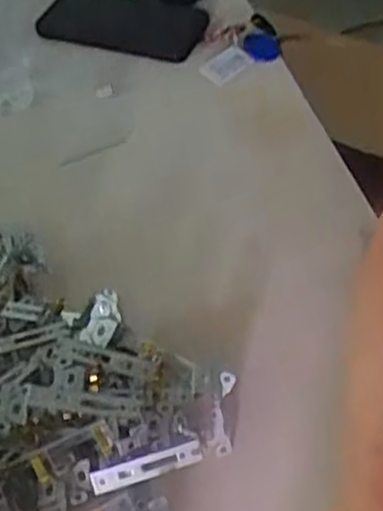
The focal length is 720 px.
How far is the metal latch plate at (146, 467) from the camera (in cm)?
43.9
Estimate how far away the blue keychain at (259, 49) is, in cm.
71.0
